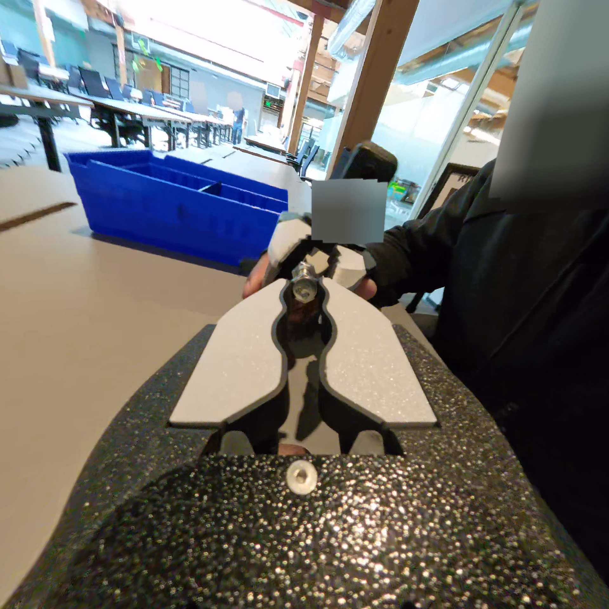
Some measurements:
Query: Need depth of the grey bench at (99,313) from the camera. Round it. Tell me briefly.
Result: Approximately 26 cm.
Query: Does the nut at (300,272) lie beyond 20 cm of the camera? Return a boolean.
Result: False
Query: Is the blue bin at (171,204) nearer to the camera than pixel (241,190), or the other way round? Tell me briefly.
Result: the blue bin at (171,204)
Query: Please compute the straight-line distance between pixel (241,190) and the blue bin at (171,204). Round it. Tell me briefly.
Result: Close to 21 cm.
